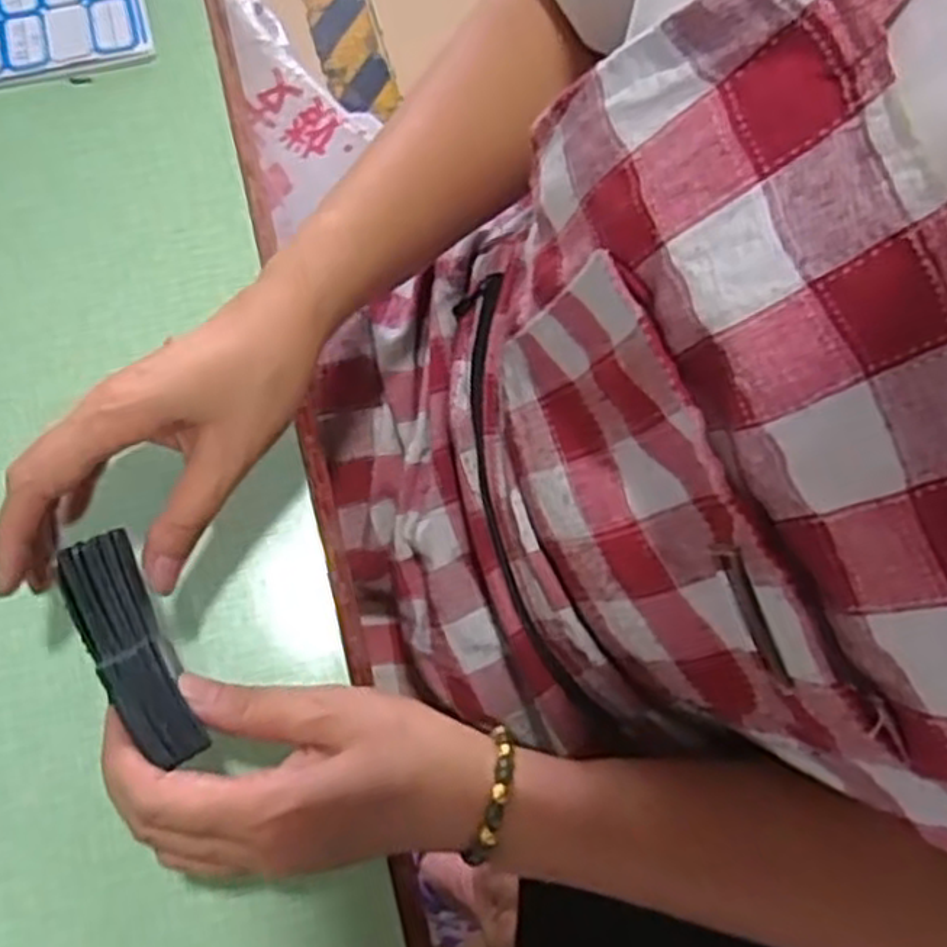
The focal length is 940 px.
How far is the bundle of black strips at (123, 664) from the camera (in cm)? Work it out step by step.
Edge pixels: (83, 540), (177, 769)
Real span: about 9.0 cm
Span in pixels = sqrt((177 - 83)^2 + (769 - 540)^2) = 248 px
Distance from the camera = focal length * real span / span in pixels = 940 * 9.0 / 248 = 34.1 cm
